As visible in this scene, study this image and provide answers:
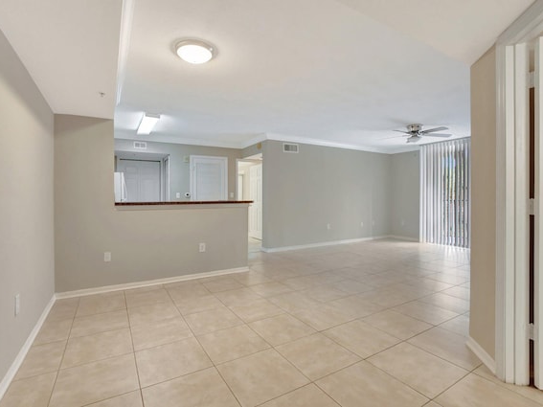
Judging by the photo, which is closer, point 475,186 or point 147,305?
point 475,186

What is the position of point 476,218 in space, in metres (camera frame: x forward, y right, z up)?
(2.07, 1.51, -0.11)

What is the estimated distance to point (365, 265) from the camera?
15.4 ft

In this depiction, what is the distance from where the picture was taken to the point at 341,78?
3.08 m

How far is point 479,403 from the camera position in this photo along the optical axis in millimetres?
1548

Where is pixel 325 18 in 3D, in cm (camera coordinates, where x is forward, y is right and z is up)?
(203, 39, 136)

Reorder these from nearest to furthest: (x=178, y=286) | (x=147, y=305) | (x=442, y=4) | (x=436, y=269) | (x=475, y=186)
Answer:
1. (x=442, y=4)
2. (x=475, y=186)
3. (x=147, y=305)
4. (x=178, y=286)
5. (x=436, y=269)

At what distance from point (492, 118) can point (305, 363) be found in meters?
2.06

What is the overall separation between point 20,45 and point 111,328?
2.25m

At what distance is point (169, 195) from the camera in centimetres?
622

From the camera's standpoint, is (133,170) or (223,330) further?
(133,170)

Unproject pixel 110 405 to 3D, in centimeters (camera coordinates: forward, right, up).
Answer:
(149, -89, -111)

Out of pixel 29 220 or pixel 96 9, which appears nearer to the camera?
pixel 96 9

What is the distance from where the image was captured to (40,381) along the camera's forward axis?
66.2 inches

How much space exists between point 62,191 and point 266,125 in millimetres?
3391

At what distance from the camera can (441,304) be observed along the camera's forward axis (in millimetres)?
3033

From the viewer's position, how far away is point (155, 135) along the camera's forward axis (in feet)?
19.2

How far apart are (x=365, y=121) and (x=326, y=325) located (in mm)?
3685

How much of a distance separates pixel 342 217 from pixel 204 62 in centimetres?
532

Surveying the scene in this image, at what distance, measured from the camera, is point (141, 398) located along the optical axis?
1549 millimetres

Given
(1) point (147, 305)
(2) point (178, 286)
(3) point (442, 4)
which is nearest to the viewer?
(3) point (442, 4)

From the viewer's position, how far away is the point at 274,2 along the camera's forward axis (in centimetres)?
184

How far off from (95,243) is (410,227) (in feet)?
23.8
